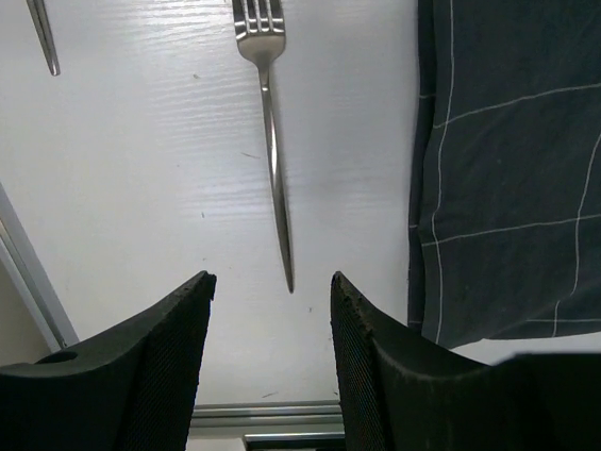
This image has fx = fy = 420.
What's the range from the camera to the fork at x=269, y=132, in inches? -> 10.1 inches
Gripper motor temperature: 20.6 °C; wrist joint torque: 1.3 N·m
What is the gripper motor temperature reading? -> 20.6 °C
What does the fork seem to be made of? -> The fork seems to be made of metal.
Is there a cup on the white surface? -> No, there is no cup in view.
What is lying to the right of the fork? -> A dark cloth with thin pale lines is lying to the right of the fork.
If I'm looking through this camera, how far away is point x=151, y=70, in inches? -> 9.4 inches
What is the distance between the fork at x=269, y=132 and the spot at x=524, y=153, measured point to point, in inches? -> 6.2 inches
